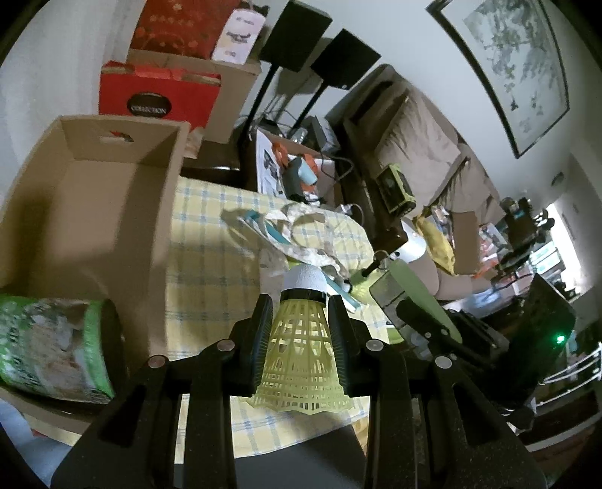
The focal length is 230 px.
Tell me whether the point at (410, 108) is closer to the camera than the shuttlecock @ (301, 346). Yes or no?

no

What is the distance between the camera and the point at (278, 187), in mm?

691 mm

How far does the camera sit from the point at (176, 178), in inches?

8.6 in

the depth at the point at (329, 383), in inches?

3.6 in

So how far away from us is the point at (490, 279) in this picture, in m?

1.546 m

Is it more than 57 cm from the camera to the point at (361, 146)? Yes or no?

yes

